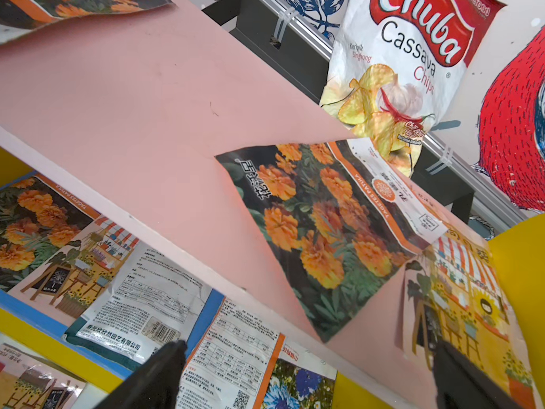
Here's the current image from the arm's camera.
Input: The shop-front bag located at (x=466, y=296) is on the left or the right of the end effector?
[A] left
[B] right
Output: B
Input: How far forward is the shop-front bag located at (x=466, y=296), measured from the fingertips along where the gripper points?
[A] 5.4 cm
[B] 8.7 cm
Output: B
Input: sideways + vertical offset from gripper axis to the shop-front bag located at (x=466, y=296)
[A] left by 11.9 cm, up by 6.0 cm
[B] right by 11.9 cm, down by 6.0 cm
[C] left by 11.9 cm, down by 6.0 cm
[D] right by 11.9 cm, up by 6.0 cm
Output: B
